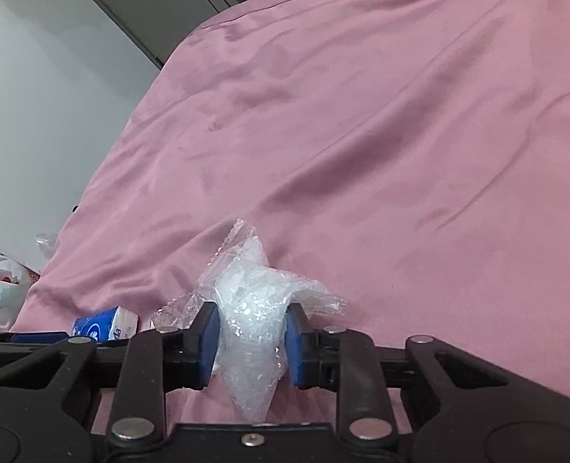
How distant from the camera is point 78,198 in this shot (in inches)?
51.37

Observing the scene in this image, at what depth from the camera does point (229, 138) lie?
0.31 meters

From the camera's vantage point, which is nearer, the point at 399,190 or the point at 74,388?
the point at 74,388

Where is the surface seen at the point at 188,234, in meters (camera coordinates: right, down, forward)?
(-0.066, 0.002, 0.275)

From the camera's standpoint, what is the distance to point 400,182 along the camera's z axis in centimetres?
20.2

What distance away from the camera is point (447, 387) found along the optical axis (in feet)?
0.23

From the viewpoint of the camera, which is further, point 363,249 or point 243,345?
point 363,249

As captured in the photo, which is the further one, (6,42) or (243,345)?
(6,42)

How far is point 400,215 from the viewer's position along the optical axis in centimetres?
19.3

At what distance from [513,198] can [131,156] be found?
14.00 inches

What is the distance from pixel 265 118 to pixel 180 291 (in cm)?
14.1

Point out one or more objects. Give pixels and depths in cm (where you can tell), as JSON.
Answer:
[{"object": "clear plastic bag", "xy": [247, 317]}, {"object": "pink bedsheet", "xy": [459, 127], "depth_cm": 19.4}]

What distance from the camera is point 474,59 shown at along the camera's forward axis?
20.4 cm

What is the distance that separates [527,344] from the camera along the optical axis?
12.6 centimetres

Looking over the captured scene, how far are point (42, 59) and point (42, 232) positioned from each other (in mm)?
605

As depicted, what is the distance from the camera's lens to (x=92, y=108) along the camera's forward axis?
1305mm

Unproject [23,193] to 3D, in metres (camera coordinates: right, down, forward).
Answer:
(-0.863, -0.120, 1.142)

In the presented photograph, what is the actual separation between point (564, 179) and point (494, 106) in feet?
0.19
